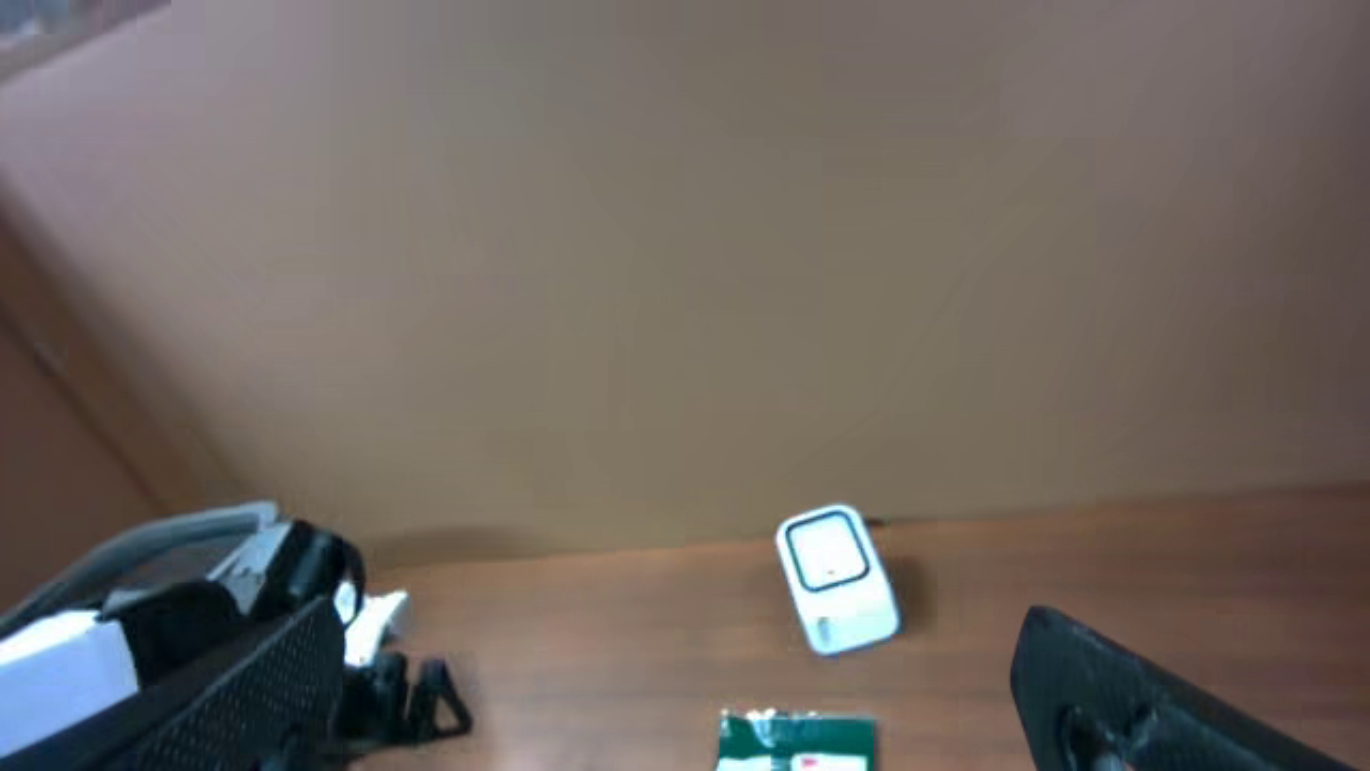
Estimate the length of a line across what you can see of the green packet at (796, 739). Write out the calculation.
Real span ≈ 13.7 cm
Edges: (720, 739), (874, 739)
Span in the image = 874 - 720 = 154 px
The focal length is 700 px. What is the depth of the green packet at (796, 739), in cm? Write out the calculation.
Distance from the camera = focal length · real span / span in the image = 700 · 13.7 / 154 = 62.3 cm
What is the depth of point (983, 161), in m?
0.59
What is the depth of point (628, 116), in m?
0.63
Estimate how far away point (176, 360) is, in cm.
94.4
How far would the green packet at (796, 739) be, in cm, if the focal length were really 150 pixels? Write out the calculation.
Distance from the camera = focal length · real span / span in the image = 150 · 13.7 / 154 = 13.3 cm
